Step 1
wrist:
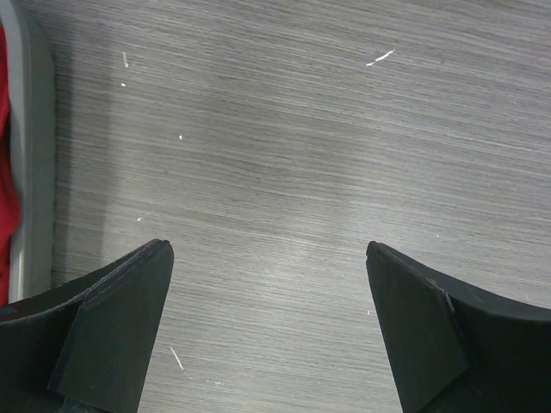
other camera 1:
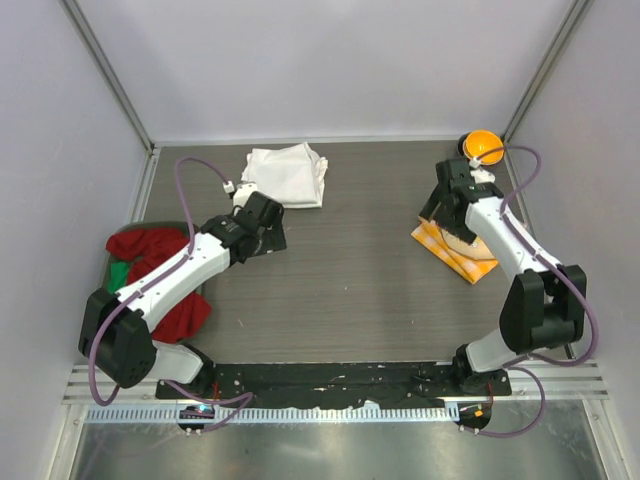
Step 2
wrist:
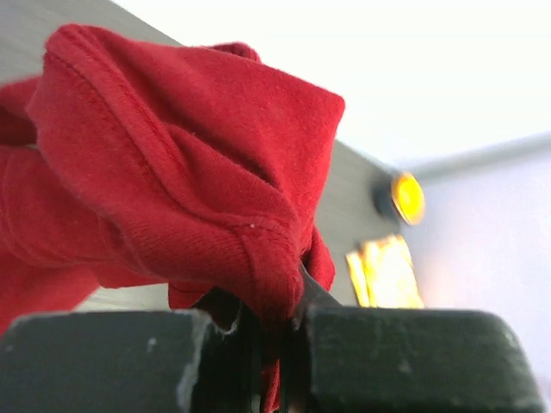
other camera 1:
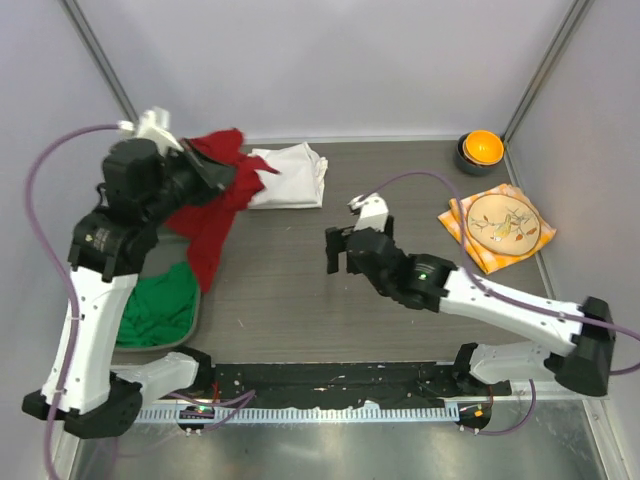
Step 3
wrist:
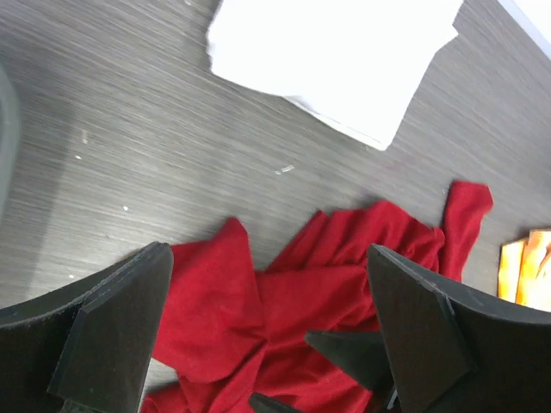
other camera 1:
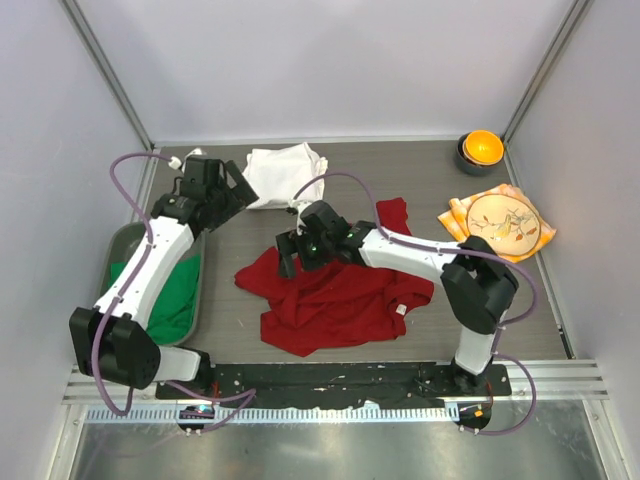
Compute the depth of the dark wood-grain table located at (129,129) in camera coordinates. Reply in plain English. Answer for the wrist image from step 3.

Somewhere near 288 mm.

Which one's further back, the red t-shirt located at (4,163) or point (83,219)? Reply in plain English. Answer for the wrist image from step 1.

Point (83,219) is farther.

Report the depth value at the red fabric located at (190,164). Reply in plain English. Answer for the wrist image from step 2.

Looks like 99 mm.

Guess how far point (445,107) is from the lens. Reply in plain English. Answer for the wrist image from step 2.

Somewhere near 773 mm.

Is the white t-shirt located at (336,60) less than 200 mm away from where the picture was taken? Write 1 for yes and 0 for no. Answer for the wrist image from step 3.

0

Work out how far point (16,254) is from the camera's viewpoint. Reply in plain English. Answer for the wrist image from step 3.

Depth: 267 mm.

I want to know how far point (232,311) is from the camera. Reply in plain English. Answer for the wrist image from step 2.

I'd say 76 mm.

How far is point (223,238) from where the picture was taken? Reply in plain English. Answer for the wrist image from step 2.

87 mm.

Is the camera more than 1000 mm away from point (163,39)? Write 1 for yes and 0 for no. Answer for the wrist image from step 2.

0

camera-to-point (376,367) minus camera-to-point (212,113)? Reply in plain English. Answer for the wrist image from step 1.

43 mm.

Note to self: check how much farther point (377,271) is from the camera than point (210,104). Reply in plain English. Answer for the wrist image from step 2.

Depth difference is 744 mm.

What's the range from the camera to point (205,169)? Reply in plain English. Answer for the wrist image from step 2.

The camera is 97 mm from point (205,169).

